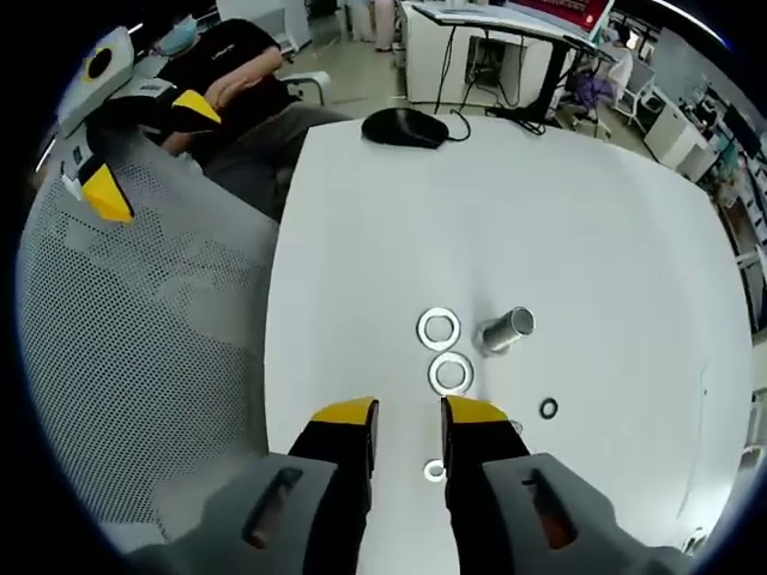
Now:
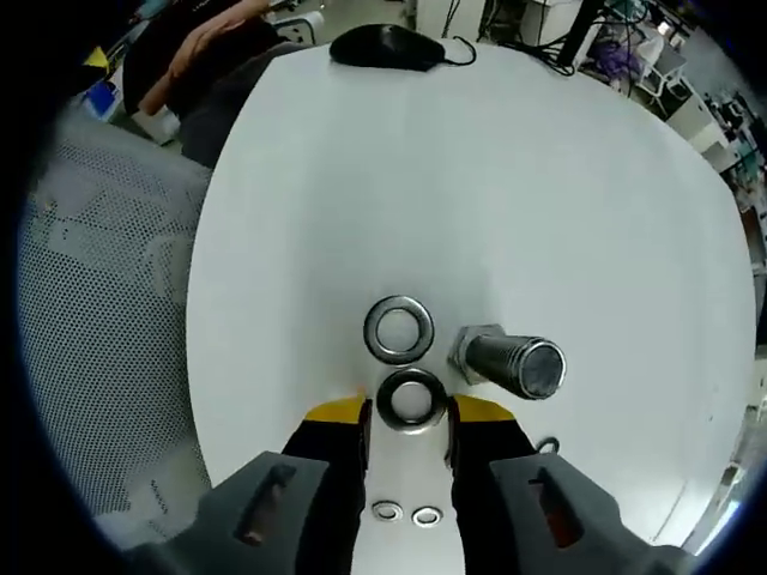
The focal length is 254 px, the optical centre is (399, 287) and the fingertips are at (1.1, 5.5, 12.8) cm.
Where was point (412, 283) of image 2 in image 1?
[442, 297]
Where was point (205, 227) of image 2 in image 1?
[282, 268]
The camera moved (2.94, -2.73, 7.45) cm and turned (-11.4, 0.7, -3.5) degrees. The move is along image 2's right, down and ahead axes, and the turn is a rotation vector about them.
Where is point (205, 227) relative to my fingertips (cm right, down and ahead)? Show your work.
In image 1: (282, 268)
Lens distortion: too large to triangulate
Depth ≈ 14.3 cm
Right of the camera ≈ -14.4 cm
Down from the camera ≈ -4.5 cm
Offset = (right, down, depth) - fingertips = (-14.4, -4.5, 14.3) - (1.1, 5.5, 12.8) = (-15.5, -10.0, 1.5) cm
Between the fingers? no
